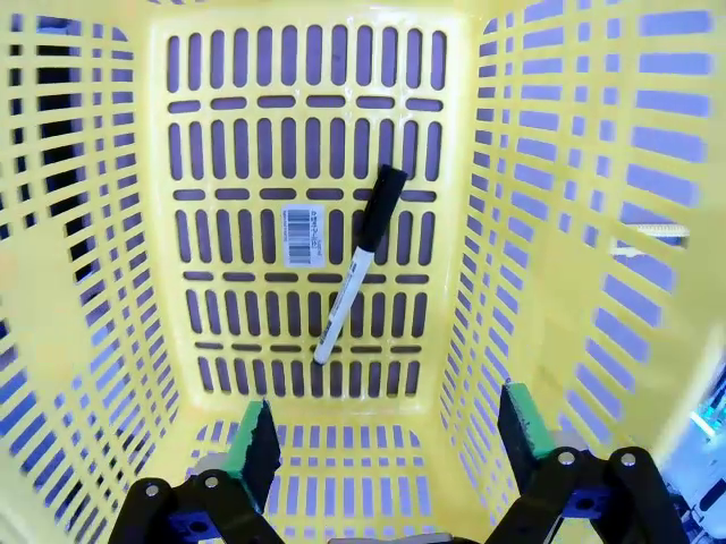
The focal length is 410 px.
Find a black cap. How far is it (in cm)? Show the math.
Position in the image: (389, 184)
Opposite edges: (363, 248), (395, 169)
Size in the image = sqrt((395 - 363)^2 + (248 - 169)^2) = 85 px
True size ≈ 4.8 cm
Depth = focal length * true size / size in the image = 410 * 4.8 / 85 = 23.2 cm
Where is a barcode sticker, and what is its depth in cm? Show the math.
Position in the image: (303, 221)
Opposite edges: (304, 205), (304, 266)
Size in the image = 266 - 205 = 61 px
True size ≈ 3.8 cm
Depth = focal length * true size / size in the image = 410 * 3.8 / 61 = 25.5 cm
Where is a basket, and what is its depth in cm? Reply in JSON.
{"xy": [550, 257], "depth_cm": 15.1}
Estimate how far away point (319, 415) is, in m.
0.294
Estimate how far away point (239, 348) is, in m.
0.275
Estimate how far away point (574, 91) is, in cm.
12.4
